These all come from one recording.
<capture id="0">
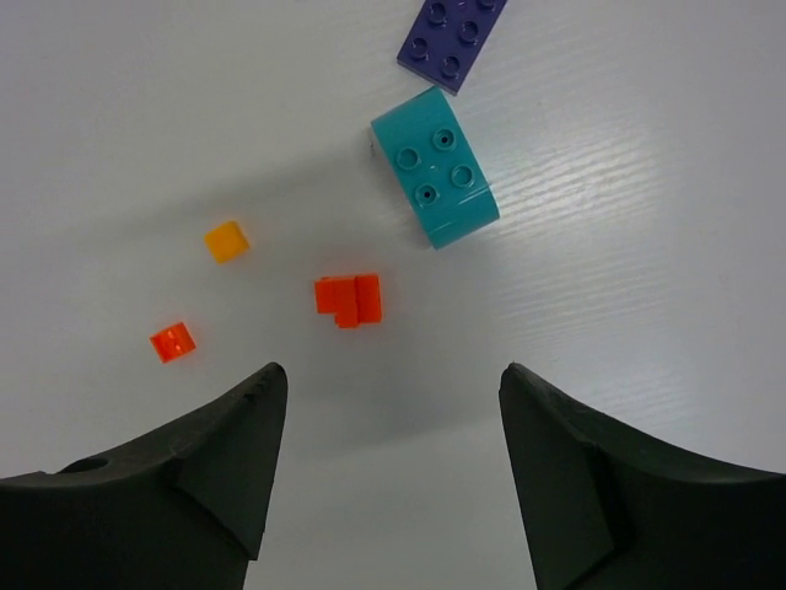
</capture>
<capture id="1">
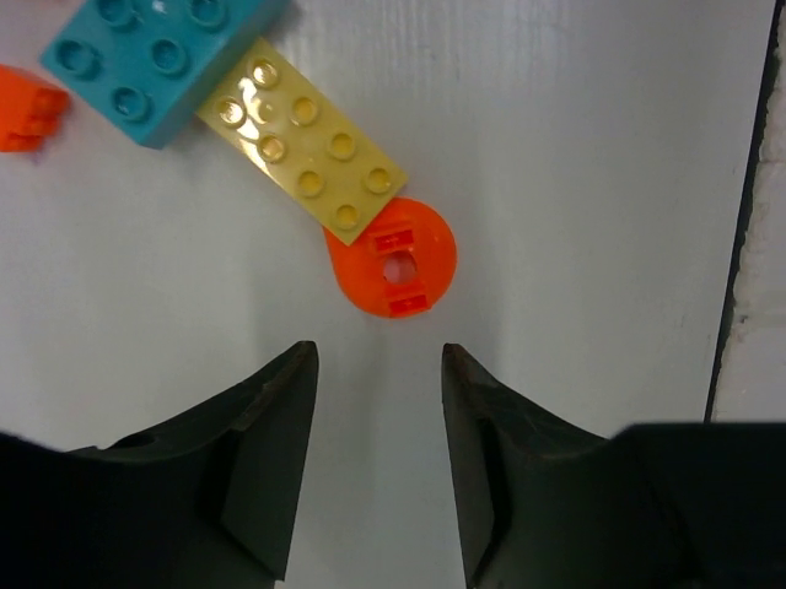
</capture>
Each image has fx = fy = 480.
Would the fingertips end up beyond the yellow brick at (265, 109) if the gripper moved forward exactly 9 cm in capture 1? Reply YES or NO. YES
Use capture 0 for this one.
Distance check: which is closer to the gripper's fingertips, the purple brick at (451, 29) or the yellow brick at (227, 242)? yellow brick
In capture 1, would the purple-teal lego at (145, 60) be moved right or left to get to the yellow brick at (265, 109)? right
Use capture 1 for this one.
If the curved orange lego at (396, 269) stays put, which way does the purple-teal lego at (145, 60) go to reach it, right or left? right
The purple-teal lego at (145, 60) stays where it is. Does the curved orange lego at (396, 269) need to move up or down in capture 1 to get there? up
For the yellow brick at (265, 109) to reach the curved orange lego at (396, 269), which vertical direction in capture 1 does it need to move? down
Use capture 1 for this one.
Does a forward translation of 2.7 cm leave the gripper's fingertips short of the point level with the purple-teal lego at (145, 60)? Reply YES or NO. YES
